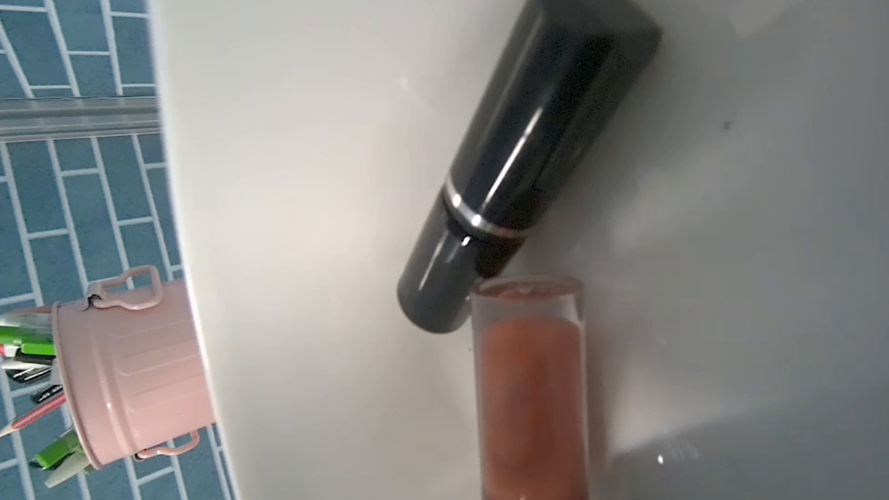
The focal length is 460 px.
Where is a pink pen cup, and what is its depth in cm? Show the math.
Position in the image: (126, 338)
Opposite edges: (110, 279), (150, 456)
Size in the image = sqrt((150 - 110)**2 + (456 - 279)**2) = 181 px
Actual size ~ 10.1 cm
Depth = focal length * actual size / size in the image = 460 * 10.1 / 181 = 25.7 cm
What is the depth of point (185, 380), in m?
0.268
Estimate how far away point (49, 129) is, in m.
0.531
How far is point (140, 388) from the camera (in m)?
0.254
